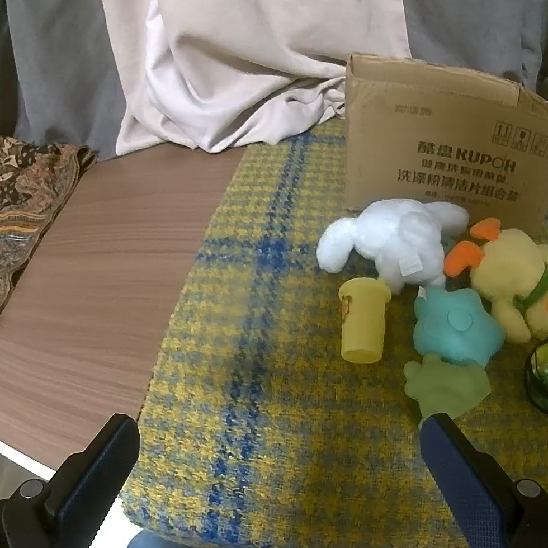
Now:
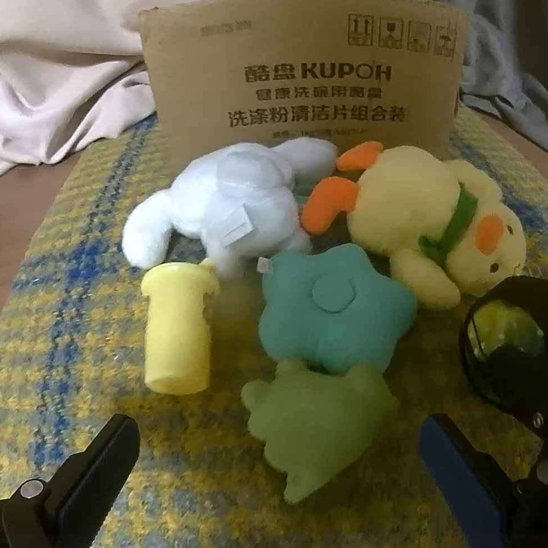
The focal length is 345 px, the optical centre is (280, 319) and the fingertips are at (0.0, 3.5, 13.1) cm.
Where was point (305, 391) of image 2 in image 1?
[448, 373]
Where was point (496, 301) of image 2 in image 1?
out of view
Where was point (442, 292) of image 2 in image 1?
[519, 332]
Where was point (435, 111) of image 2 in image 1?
[538, 199]
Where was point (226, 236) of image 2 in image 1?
[405, 270]
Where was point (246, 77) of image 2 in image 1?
[418, 148]
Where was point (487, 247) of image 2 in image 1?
out of view
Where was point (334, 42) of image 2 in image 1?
[482, 138]
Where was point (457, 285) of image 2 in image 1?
[530, 330]
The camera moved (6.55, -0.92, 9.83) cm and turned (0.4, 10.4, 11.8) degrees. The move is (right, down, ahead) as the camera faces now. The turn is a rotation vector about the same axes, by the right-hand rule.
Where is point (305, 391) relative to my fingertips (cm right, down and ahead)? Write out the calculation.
Same point in image 1: (448, 373)
Lens distortion: too large to triangulate
Estimated depth ~ 12.3 cm
Right of the camera = (x - centre x) * depth / focal length = (305 - 280) * 12.3 / 345 = 0.9 cm
Down from the camera = (y - centre y) * depth / focal length = (391 - 319) * 12.3 / 345 = 2.6 cm
From the fingertips = (right, down, depth) - fingertips = (0.9, 2.6, 12.3) - (0.0, 3.5, 13.1) = (0.9, -0.9, -0.8) cm
If I closed now, would that point be between the fingertips? maybe
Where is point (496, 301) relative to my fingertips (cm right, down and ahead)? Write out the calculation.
Same point in image 1: out of view, so can't triangulate
Estimated depth ~ 12.4 cm
Right of the camera ~ 9.1 cm
Down from the camera ~ -0.8 cm
From the fingertips = (right, down, depth) - fingertips = (9.1, -0.8, 12.4) - (0.0, 3.5, 13.1) = (9.1, -4.3, -0.7) cm
If I closed now, would that point be between the fingertips? no
